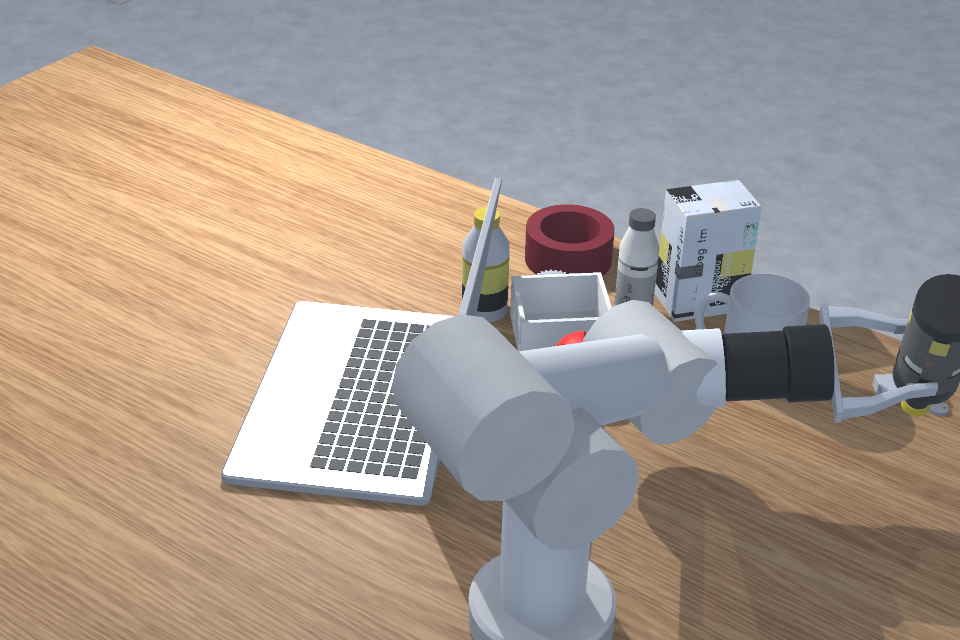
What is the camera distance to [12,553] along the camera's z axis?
133.7 cm

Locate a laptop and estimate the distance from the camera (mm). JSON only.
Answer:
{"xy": [344, 402], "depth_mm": 1511}

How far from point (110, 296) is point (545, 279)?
0.526 m

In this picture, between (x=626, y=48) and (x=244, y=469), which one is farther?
(x=626, y=48)

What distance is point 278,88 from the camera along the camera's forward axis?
12.191 ft

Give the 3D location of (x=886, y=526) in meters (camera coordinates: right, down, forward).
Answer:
(0.404, 0.205, 1.388)

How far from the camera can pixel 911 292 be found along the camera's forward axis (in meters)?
2.984

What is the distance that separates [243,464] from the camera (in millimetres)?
1428

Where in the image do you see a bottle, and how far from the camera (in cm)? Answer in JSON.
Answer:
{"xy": [638, 259], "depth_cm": 160.4}

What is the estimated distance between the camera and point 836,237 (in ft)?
10.362

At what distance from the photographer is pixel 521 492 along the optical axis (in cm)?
107.8

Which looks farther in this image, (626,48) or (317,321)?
(626,48)

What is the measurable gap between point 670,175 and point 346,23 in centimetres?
120.9

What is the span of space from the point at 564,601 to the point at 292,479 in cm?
34.0

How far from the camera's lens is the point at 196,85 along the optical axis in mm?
2153

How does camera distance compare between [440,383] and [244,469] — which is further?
[244,469]

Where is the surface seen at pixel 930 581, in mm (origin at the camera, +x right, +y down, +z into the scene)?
(429, 249, 1329)

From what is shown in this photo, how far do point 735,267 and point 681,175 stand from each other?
69.54 inches

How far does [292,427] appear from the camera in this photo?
1477mm
